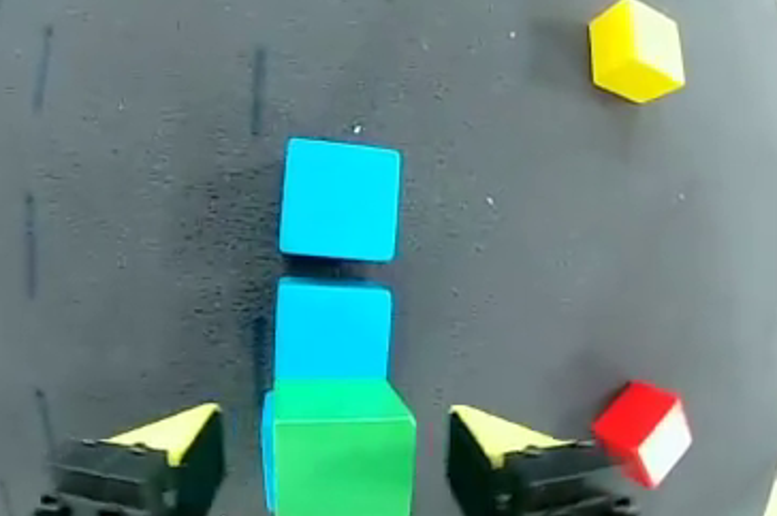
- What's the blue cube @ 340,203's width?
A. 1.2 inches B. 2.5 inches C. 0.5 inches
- A
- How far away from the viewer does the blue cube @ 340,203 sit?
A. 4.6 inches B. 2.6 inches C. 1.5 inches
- A
